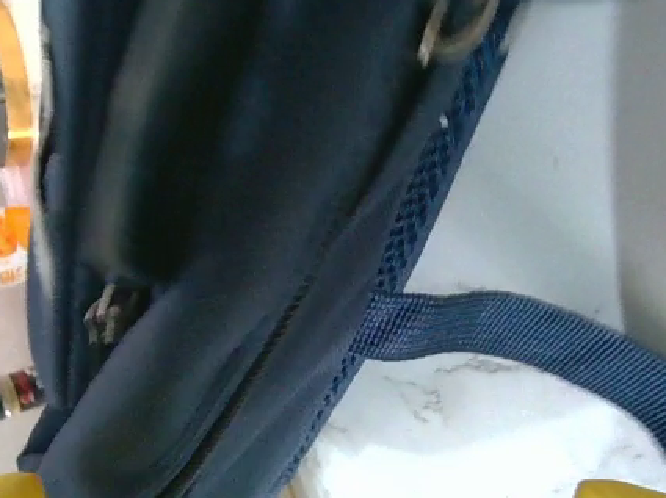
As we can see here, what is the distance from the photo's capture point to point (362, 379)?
244 mm

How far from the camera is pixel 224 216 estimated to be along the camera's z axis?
0.327ft

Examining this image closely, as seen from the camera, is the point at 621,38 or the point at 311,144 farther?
the point at 621,38

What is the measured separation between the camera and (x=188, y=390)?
0.352ft

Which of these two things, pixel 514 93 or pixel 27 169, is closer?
pixel 514 93

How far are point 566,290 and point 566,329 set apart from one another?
0.02 metres

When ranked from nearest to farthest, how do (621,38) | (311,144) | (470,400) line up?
(311,144)
(621,38)
(470,400)

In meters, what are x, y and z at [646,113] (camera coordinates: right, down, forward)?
(0.071, -0.031, 0.144)

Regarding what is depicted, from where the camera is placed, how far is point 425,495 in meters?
0.23

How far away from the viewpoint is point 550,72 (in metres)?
0.16

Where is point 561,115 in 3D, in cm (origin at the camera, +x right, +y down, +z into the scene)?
(5.8, -3.4, 16.0)

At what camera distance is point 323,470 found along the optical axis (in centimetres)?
28.0

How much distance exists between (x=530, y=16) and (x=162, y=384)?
0.13 meters

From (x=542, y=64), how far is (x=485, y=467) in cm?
12.7

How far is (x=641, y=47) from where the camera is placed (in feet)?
0.47

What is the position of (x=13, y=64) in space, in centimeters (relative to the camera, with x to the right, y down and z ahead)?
(-27.4, -15.8, 51.9)

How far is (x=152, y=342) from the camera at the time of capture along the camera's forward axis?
10.3 cm

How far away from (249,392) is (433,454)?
4.98 inches

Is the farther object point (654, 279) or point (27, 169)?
point (27, 169)

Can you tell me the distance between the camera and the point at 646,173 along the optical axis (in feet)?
0.48

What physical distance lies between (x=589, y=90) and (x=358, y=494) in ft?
0.62

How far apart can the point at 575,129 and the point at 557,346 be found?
0.179 ft

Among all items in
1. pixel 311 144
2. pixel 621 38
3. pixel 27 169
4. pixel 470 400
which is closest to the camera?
pixel 311 144
